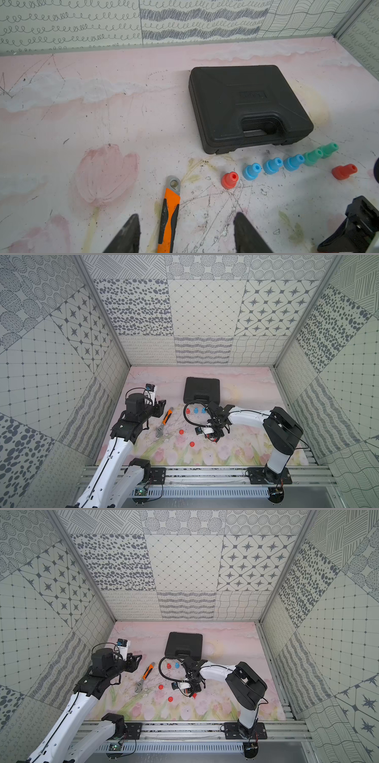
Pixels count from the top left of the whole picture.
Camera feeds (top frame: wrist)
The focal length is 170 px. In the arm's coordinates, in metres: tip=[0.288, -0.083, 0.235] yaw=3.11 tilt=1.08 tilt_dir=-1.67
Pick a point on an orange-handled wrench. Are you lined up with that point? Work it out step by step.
Orange-handled wrench: at (169, 229)
Going straight down, the gripper lands at: (171, 242)
Error right in the image ≈ -0.006 m
Error up in the image ≈ 0.017 m
Image right, in the arm's axes = (cos(yaw), sin(yaw)) = (cos(3.11), sin(3.11)) = (-1.000, 0.032)
Image up, in the arm's axes = (-sin(yaw), cos(yaw)) = (-0.032, -1.000)
Move = error right × image right + error up × image up = -0.006 × (-1.000, 0.032) + 0.017 × (-0.032, -1.000) = (0.005, -0.017) m
Target = tip + move = (0.288, -0.083) + (0.005, -0.017) = (0.293, -0.100) m
Length of the move = √(0.005² + (-0.017)²) = 0.018 m
Lined up (within 0.02 m)? 0.018 < 0.02, so yes
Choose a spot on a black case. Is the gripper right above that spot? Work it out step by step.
Black case: at (244, 104)
Going straight down, the gripper lands at: (171, 242)
Error right in the image ≈ 0.138 m
Error up in the image ≈ 0.223 m
Image right, in the arm's axes = (cos(yaw), sin(yaw)) = (cos(3.11), sin(3.11)) = (-1.000, 0.032)
Image up, in the arm's axes = (-sin(yaw), cos(yaw)) = (-0.032, -1.000)
Move = error right × image right + error up × image up = 0.138 × (-1.000, 0.032) + 0.223 × (-0.032, -1.000) = (-0.145, -0.219) m
Target = tip + move = (0.288, -0.083) + (-0.145, -0.219) = (0.143, -0.302) m
Length of the move = √((-0.145)² + (-0.219)²) = 0.263 m
Lined up (within 0.02 m)? 0.263 ≥ 0.02, so no
